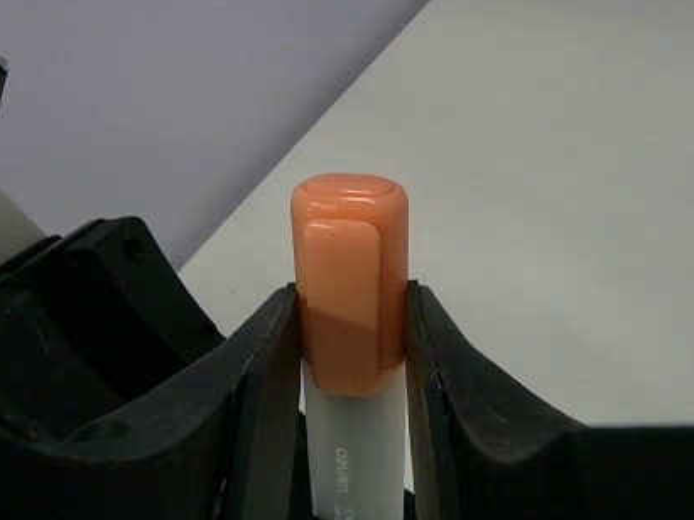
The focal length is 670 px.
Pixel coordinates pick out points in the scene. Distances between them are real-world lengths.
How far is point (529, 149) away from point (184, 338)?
385mm

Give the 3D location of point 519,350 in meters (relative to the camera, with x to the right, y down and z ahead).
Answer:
(0.109, 0.057, 0.422)

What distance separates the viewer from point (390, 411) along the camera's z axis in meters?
0.154

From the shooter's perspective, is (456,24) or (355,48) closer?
(456,24)

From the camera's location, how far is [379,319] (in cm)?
13.6

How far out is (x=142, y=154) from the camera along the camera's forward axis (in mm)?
673

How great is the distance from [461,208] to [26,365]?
40.1 cm

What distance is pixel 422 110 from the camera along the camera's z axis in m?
0.613

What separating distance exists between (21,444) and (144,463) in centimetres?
1.3

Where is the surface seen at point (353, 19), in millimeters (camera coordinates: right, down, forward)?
(8, -265, 721)

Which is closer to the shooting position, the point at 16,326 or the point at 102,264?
the point at 16,326

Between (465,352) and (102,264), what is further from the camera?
(102,264)

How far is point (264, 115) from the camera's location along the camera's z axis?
719mm

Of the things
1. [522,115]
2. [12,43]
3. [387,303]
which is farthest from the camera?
[12,43]

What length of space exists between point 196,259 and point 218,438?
63.9 centimetres

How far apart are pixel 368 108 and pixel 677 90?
0.992 feet

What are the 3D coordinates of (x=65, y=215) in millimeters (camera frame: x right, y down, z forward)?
(-275, -44, 662)

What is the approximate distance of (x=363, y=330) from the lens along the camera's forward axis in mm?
137

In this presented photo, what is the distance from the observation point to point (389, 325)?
137 mm

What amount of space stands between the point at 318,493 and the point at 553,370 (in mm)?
270

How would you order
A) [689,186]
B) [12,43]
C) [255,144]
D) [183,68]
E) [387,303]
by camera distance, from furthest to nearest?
1. [255,144]
2. [183,68]
3. [12,43]
4. [689,186]
5. [387,303]

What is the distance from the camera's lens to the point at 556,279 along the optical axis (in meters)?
0.432

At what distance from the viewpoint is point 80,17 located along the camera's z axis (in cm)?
59.2
